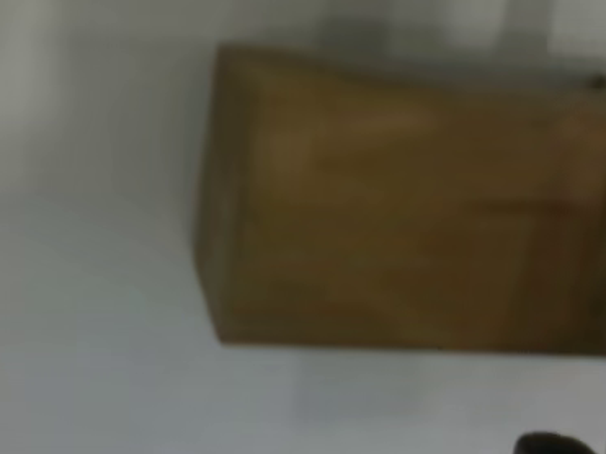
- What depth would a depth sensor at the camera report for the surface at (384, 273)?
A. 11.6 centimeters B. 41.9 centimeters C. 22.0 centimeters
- A
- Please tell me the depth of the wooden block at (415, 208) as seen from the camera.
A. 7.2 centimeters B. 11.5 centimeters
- B
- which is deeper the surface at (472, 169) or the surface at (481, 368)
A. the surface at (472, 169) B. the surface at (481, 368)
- B
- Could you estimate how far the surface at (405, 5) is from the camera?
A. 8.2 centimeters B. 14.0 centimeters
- B
